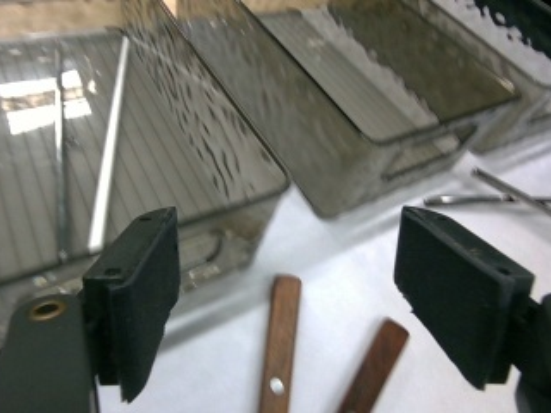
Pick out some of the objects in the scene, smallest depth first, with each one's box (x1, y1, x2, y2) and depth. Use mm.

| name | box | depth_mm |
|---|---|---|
| brown wooden stick | [260, 275, 301, 413] | 193 |
| brown wooden stick | [337, 320, 408, 413] | 206 |
| white stick | [88, 36, 131, 253] | 229 |
| dark thin stick | [55, 41, 69, 262] | 230 |
| gray plastic basket | [176, 0, 517, 217] | 346 |

